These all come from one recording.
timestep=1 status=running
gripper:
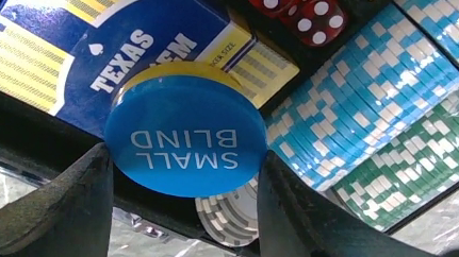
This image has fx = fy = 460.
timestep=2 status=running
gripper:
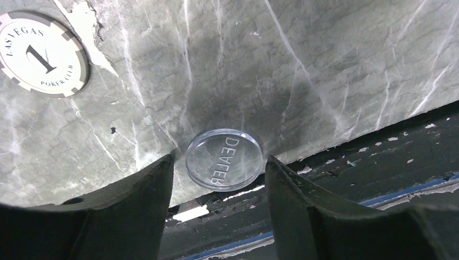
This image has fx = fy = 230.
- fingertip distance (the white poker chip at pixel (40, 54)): 106 mm
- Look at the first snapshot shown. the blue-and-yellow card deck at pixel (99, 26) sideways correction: 27 mm to the left
